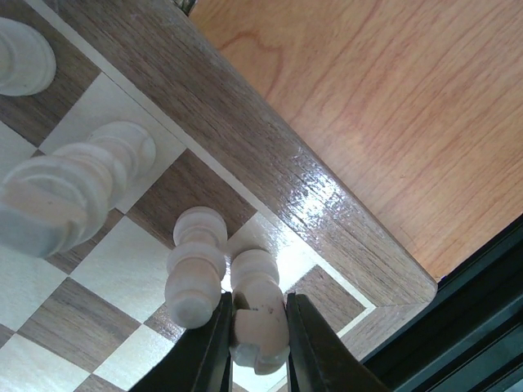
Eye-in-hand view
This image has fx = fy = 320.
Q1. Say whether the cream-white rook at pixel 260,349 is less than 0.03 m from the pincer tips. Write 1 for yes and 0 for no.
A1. 1

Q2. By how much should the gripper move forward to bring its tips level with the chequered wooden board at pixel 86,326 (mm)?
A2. 11 mm.

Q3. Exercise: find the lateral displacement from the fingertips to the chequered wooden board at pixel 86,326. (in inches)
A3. 2.5 in to the left.

